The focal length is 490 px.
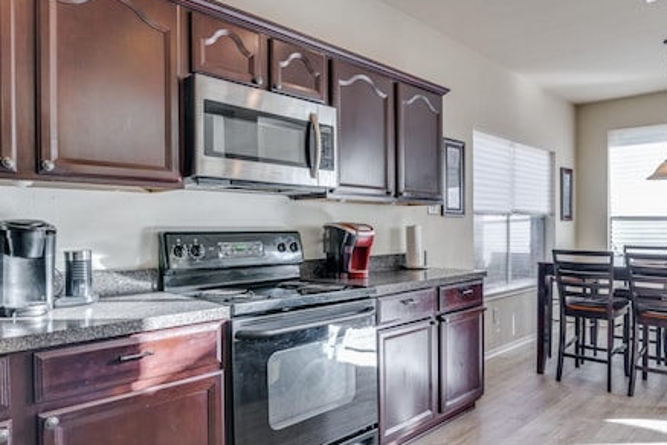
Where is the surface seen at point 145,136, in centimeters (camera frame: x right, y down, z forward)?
(-70, -32, 195)

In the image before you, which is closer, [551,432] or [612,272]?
[551,432]

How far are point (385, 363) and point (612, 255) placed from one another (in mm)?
1953

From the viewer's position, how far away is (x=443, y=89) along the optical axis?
3.22 metres

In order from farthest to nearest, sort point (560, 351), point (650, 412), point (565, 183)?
1. point (565, 183)
2. point (560, 351)
3. point (650, 412)

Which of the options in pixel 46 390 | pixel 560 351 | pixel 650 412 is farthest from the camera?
pixel 560 351

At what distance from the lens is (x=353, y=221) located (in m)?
3.12

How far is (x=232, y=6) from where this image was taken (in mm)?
2336

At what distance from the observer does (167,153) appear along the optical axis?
2006 millimetres

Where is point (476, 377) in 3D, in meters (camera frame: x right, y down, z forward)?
(0.91, 0.98, 3.03)

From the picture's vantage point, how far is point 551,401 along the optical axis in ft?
10.3

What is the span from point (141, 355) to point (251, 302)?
418 millimetres

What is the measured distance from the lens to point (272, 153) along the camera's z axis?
2281mm

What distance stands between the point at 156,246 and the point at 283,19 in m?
1.43

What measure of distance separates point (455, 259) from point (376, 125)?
1.54 meters

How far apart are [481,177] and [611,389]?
1939 millimetres

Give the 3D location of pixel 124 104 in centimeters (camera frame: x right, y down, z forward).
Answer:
(-76, -43, 190)

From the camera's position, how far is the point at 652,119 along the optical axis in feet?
16.7

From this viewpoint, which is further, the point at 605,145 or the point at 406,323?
the point at 605,145

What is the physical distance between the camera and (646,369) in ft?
10.2

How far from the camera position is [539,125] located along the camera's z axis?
5035mm

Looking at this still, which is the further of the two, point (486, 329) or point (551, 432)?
point (486, 329)

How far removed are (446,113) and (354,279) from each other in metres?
1.80
